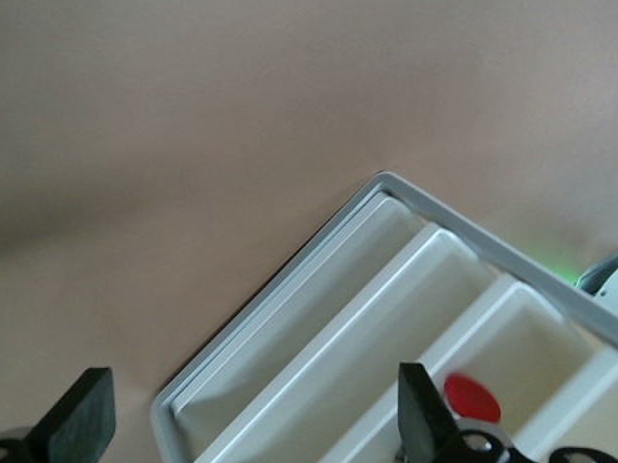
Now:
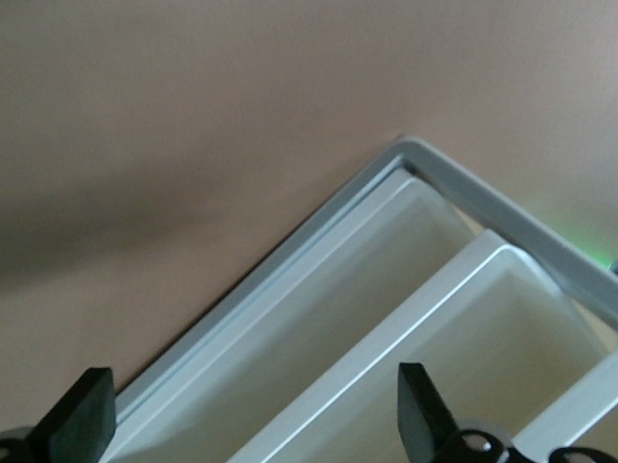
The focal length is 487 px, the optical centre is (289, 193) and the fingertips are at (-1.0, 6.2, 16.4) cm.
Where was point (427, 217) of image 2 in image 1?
[402, 225]
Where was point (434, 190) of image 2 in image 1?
[403, 205]
